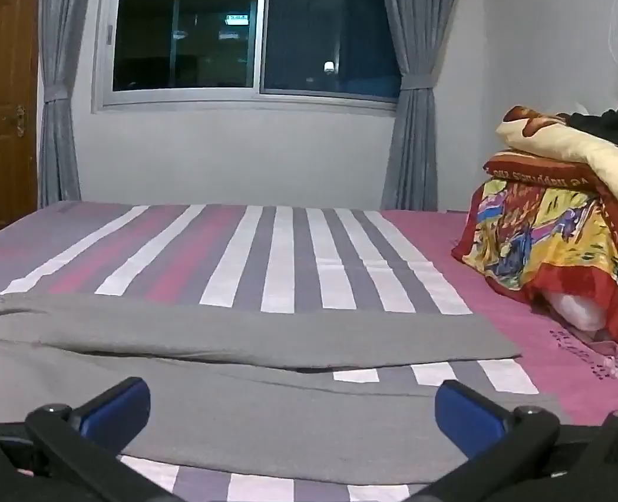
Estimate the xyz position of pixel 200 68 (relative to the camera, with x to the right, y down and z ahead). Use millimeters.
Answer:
(-534, -922, 2014)

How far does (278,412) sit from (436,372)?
0.700 feet

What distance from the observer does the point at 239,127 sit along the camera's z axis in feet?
6.72

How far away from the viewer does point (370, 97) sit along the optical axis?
211.4 centimetres

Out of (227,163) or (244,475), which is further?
(227,163)

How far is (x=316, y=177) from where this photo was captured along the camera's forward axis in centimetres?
214.7

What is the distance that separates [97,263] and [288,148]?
1.42 metres

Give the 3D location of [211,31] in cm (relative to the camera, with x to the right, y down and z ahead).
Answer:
(-47.6, -111.8, 197.7)

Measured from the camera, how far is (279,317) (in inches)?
25.23

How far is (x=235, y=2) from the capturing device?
6.395ft

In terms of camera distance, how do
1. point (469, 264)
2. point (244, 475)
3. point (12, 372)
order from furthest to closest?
point (469, 264) → point (12, 372) → point (244, 475)

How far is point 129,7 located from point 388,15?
131.7 cm

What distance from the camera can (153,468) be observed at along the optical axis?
12.70 inches

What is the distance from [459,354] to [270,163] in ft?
5.55

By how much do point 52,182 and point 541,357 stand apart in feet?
6.76

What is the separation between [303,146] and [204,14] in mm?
866

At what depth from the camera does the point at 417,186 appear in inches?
83.56

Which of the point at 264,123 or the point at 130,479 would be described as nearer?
the point at 130,479

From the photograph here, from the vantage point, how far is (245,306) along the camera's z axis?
0.68 metres

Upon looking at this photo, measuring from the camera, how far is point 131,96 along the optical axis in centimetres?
195.5

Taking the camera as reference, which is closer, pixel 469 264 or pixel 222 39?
pixel 469 264

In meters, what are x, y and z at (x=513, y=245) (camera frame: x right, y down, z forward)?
(0.431, -0.016, 0.852)

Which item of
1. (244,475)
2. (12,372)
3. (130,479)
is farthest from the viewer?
(12,372)
